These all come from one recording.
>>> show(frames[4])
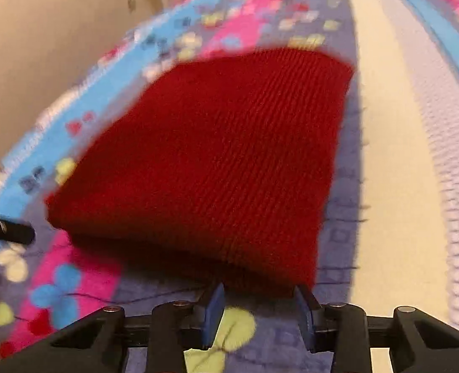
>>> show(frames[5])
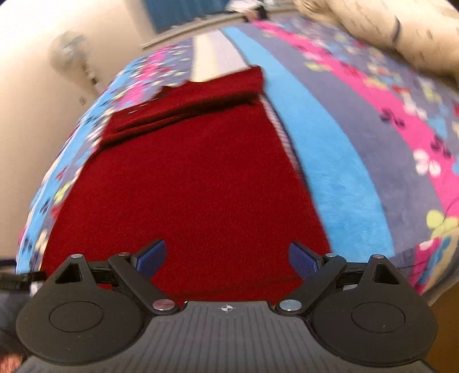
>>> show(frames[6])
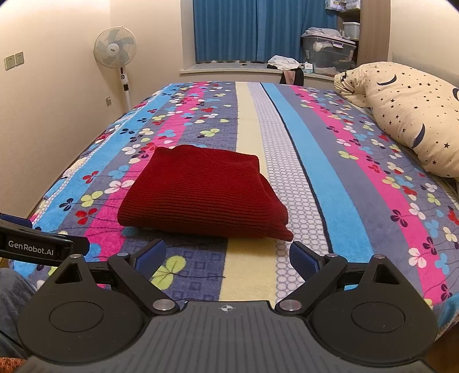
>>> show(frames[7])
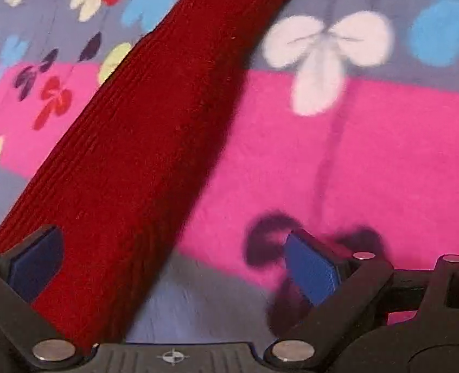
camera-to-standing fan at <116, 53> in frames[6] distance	146.9 cm
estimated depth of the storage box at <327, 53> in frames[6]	171.2 cm
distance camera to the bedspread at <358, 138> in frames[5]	31.6 cm
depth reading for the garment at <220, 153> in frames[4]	24.3 cm
